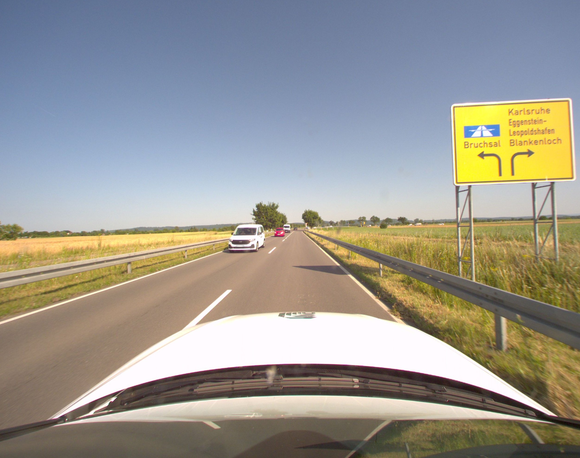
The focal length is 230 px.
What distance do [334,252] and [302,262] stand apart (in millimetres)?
3465

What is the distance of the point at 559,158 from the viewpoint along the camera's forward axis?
4759 mm

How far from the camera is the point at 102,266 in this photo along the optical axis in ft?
22.2

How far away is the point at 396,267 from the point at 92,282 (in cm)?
832

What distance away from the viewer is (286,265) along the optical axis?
916cm

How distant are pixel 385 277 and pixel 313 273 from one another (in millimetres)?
2212

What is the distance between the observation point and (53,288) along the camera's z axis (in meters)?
6.22

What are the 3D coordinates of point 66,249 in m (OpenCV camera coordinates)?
(-13.20, 1.19, 13.54)

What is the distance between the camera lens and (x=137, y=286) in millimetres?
6182

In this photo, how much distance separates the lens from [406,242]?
1125 cm

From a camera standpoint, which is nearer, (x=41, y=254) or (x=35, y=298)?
(x=35, y=298)

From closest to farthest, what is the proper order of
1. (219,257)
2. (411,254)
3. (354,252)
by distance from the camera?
1. (411,254)
2. (354,252)
3. (219,257)

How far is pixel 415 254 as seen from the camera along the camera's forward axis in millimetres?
8961

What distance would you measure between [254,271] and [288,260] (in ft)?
8.63

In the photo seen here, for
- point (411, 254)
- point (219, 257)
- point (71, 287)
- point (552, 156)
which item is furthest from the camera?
point (219, 257)

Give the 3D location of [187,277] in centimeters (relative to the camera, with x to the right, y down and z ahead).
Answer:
(-331, 154, 738)

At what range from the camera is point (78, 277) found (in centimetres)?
775

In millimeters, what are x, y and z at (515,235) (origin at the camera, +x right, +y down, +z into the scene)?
(10955, 334, 10777)

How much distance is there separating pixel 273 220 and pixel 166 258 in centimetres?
5589

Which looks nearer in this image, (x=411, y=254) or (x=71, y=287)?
(x=71, y=287)

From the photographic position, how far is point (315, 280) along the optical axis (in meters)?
6.48

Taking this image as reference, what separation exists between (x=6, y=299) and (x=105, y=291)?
2.02 m
